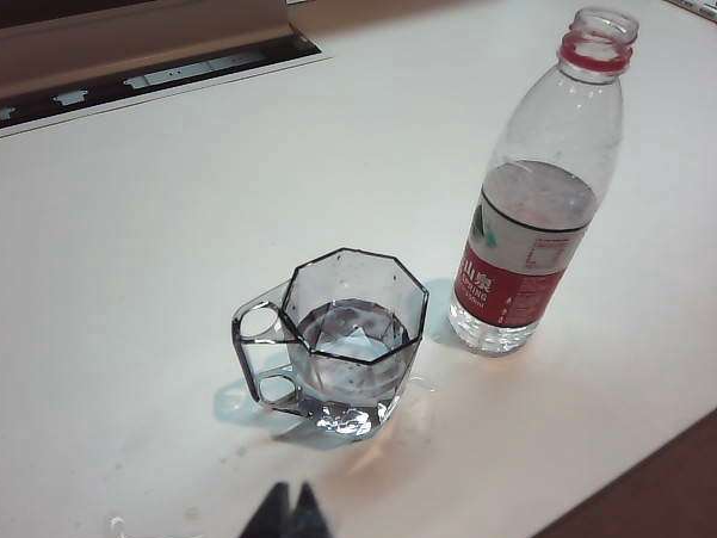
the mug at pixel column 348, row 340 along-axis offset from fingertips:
24 cm.
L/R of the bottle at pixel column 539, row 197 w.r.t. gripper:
Right.
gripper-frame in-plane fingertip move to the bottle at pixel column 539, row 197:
Right 11 cm / down 2 cm.
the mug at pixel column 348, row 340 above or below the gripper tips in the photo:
Above.
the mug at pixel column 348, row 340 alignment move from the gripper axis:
Right 1 cm / down 13 cm.
